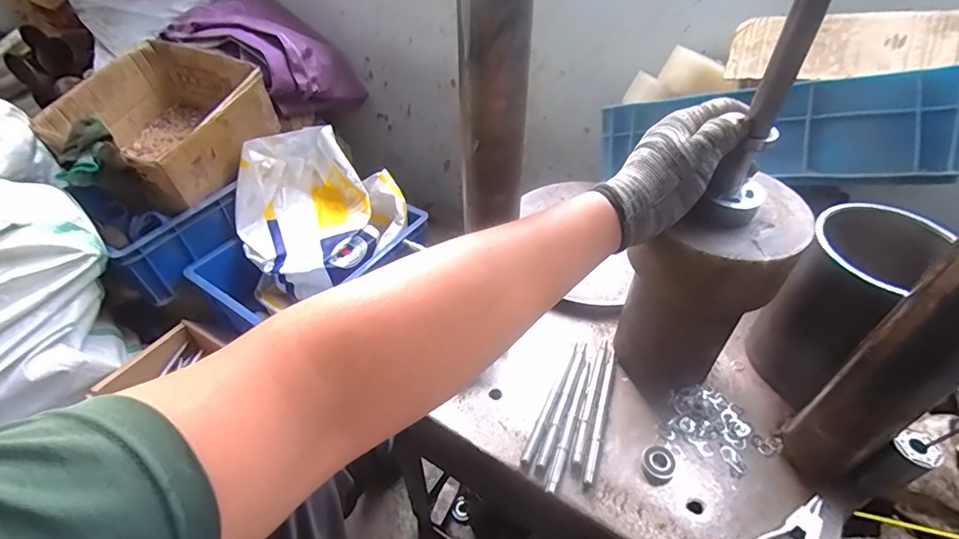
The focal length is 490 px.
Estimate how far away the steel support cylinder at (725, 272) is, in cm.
51.3
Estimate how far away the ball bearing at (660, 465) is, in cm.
49.2
